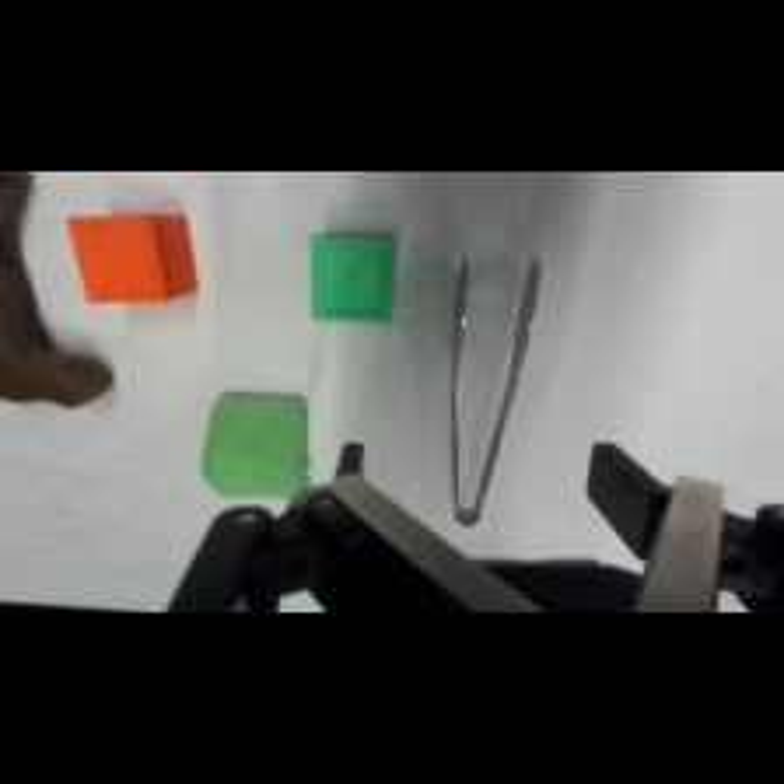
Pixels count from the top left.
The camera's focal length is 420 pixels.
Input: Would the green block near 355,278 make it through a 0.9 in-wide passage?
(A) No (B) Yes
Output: A
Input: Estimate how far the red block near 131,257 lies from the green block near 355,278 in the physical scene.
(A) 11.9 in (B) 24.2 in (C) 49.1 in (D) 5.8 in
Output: D
